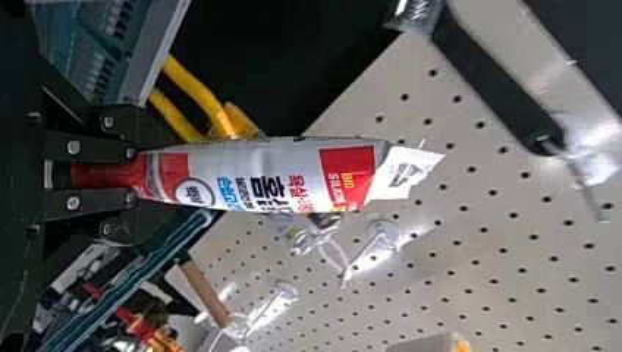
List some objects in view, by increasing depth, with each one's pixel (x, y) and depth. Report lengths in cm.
- yellow handled tool: [229, 122]; 25.4 cm
- metal pegboard hook: [385, 230]; 33.7 cm
- metal pegboard hook: [286, 291]; 44.1 cm

